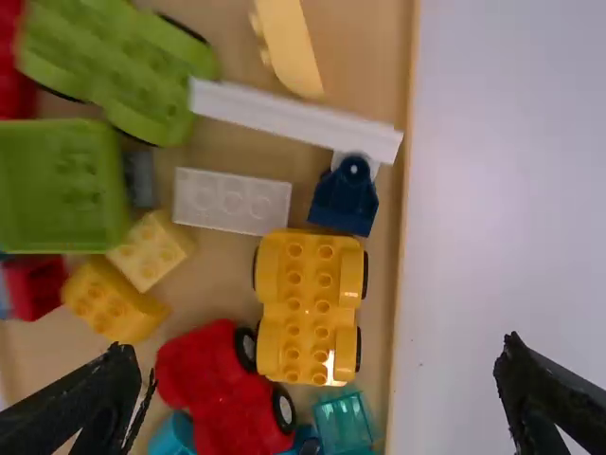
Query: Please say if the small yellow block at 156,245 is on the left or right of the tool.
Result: left
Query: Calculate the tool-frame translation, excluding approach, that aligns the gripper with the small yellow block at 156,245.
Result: 90 mm to the left; 29 mm down
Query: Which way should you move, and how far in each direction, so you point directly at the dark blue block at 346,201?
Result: 17 mm to the right; 5 mm up
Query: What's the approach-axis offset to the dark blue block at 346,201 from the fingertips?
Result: 102 mm
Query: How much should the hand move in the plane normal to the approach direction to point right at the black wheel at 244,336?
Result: 41 mm to the left; 86 mm down
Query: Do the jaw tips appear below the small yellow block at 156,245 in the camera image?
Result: yes
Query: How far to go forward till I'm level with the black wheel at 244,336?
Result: 106 mm
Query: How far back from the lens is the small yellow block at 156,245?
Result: 213 mm
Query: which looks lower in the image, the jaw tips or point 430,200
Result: the jaw tips
